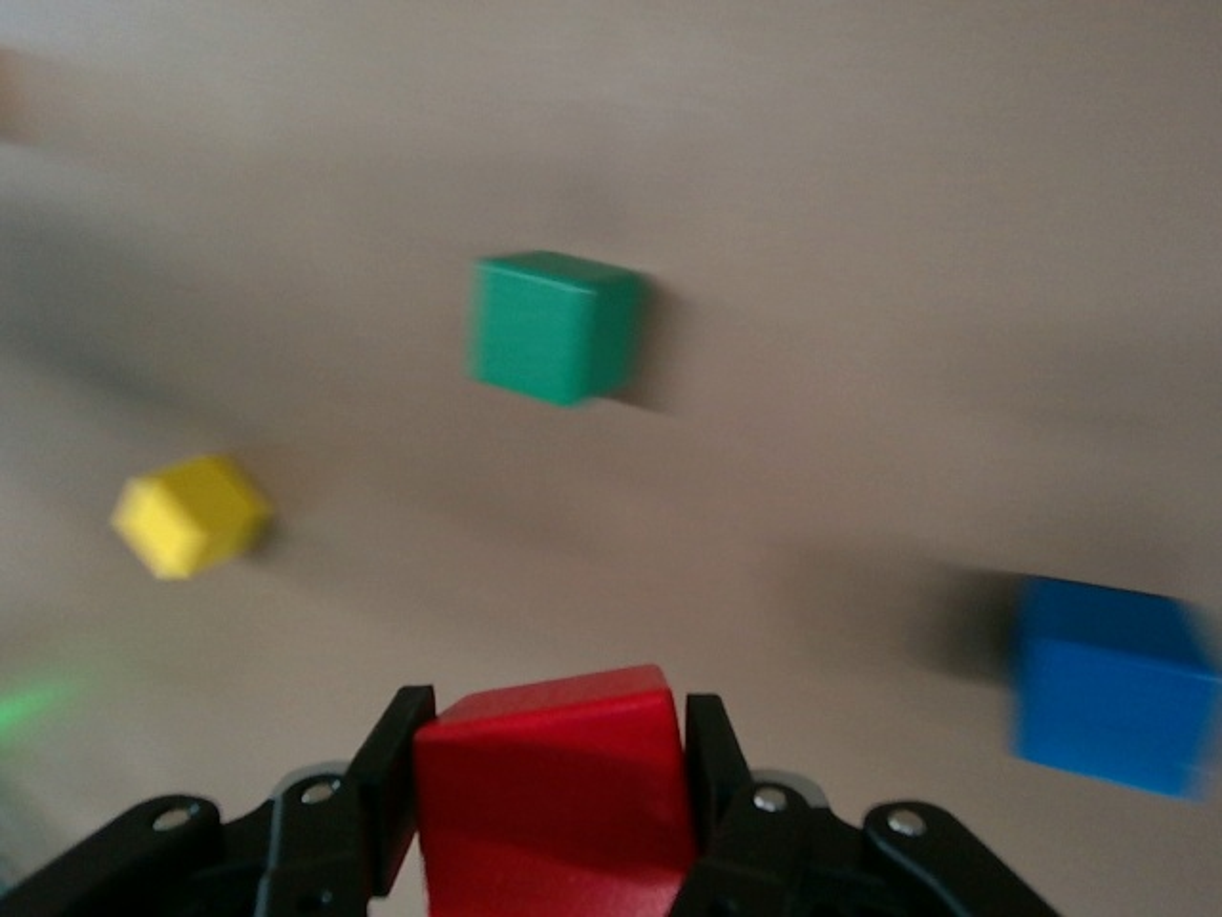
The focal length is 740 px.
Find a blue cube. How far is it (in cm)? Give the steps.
Position in the image: (1112, 684)
Edge pixels: (1097, 779), (1131, 591)
Size in pixels = sqrt((1131 - 1097)^2 + (779 - 591)^2) = 191 px
Real size ≈ 6.5 cm
Depth = focal length * real size / size in pixels = 740 * 6.5 / 191 = 25.2 cm
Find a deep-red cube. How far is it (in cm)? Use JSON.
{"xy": [554, 776], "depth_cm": 13.7}
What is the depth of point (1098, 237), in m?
0.235
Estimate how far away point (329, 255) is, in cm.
37.1
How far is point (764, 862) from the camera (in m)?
0.099
